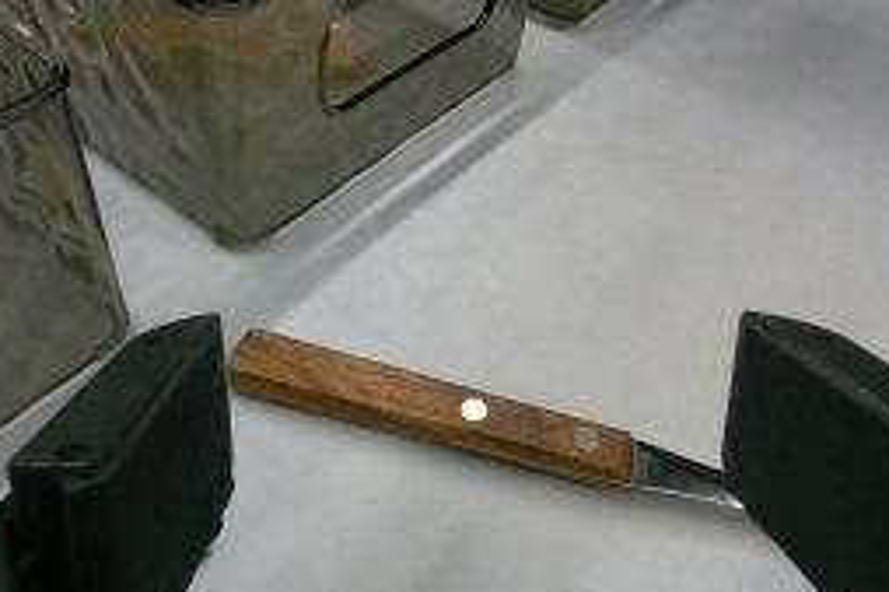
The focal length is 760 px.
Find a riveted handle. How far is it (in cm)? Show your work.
Position in the image: (432, 408)
Edges: (480, 454), (495, 397)
Size in the image = sqrt((495 - 480)^2 + (454 - 397)^2) = 59 px
True size: about 1.4 cm
Distance from the camera = focal length * true size / size in the image = 760 * 1.4 / 59 = 18.0 cm
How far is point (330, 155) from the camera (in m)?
0.227
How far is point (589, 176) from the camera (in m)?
0.261
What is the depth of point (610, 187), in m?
0.259
